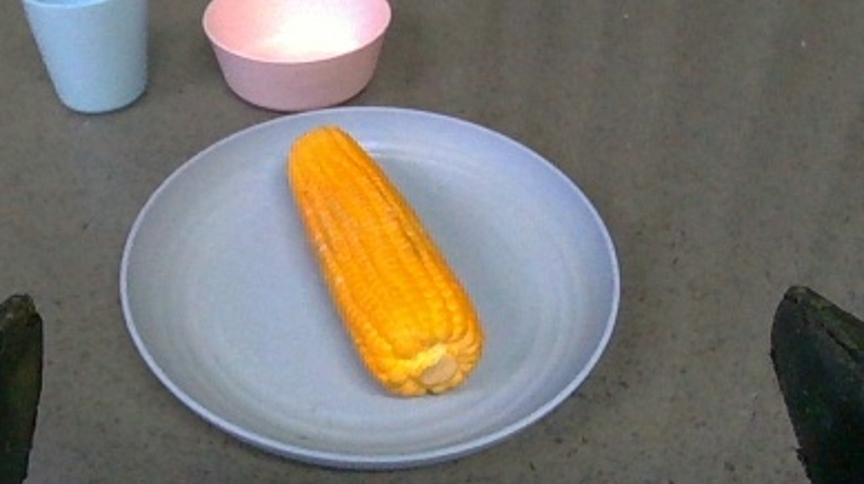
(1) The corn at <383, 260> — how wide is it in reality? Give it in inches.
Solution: 1.9 in
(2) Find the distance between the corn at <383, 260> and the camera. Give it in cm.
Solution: 37.0 cm
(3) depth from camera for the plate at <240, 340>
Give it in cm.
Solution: 38.8 cm
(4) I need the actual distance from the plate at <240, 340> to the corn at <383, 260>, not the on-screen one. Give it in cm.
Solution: 7.5 cm
